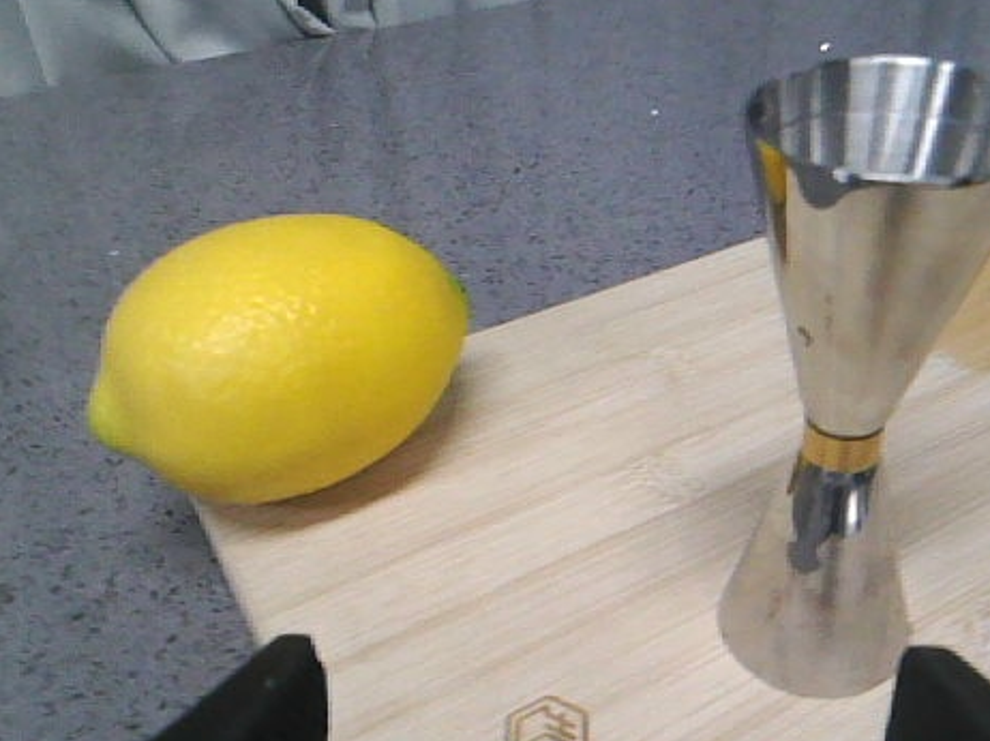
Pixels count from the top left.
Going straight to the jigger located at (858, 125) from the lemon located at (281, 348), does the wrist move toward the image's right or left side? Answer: right
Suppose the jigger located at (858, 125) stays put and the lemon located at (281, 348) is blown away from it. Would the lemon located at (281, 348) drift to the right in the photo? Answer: no
